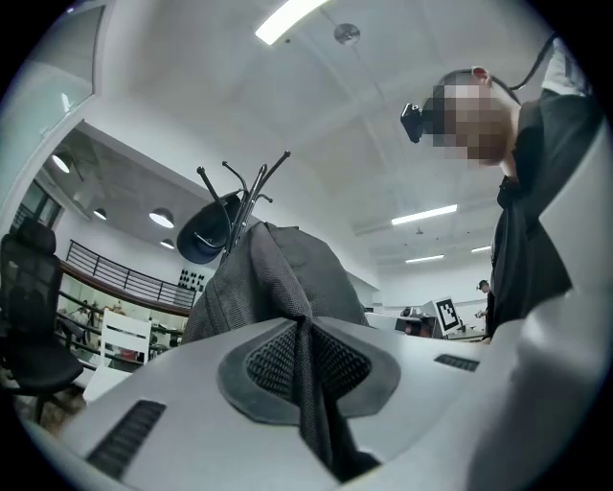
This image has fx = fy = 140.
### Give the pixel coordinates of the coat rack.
244,198

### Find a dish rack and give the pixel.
not in this picture

